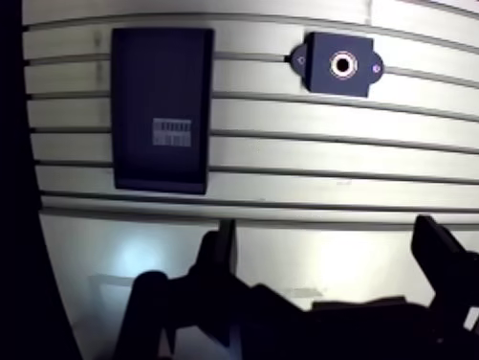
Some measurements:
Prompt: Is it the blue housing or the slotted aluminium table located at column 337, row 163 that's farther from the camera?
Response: The slotted aluminium table.

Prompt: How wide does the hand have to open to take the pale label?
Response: 3.5 centimetres.

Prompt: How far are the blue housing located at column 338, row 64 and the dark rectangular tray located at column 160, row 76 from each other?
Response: 22.2 centimetres.

